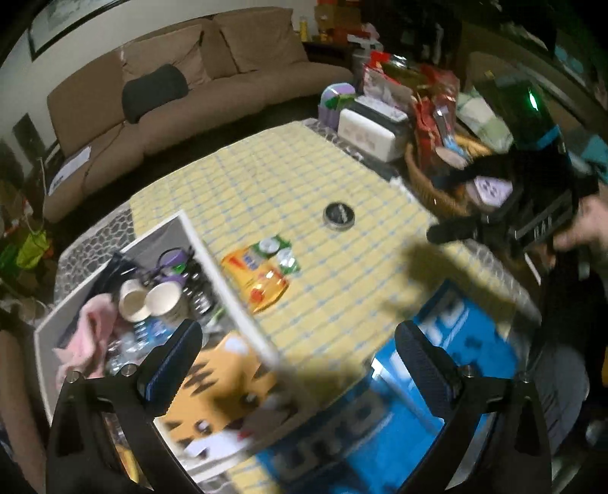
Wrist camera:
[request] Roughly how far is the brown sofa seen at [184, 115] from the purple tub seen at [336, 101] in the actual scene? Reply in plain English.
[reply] A string stretched from the brown sofa seen at [184, 115] to the purple tub seen at [336, 101] would measure 696 mm.
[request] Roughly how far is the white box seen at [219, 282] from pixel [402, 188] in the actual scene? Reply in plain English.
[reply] A string stretched from the white box seen at [219, 282] to pixel [402, 188] would measure 414 mm.
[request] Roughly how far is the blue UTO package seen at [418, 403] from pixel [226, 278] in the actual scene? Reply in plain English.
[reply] A string stretched from the blue UTO package seen at [418, 403] to pixel [226, 278] would measure 306 mm.
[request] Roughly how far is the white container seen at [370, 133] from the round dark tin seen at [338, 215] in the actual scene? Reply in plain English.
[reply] A string stretched from the white container seen at [370, 133] to the round dark tin seen at [338, 215] would measure 237 mm.
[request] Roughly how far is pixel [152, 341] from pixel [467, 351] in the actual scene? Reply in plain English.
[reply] A string stretched from pixel [152, 341] to pixel [467, 351] would measure 411 mm.
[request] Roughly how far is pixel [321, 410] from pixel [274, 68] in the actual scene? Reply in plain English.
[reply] A string stretched from pixel [321, 410] to pixel [274, 68] would measure 1621 mm.
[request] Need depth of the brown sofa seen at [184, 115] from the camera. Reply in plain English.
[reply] Along the camera's viewing axis, the brown sofa seen at [184, 115] is 818 mm out.
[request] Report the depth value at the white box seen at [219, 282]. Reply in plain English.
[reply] The z-distance from the camera to the white box seen at [219, 282] is 243 mm.
